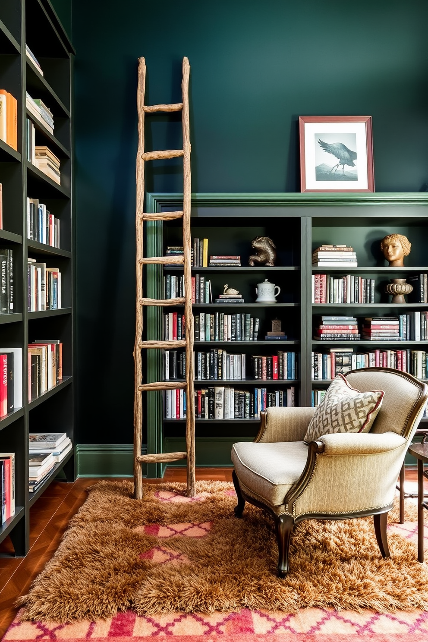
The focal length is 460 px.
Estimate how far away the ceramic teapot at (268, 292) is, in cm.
336.9
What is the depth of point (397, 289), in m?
3.342
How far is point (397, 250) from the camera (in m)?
3.361
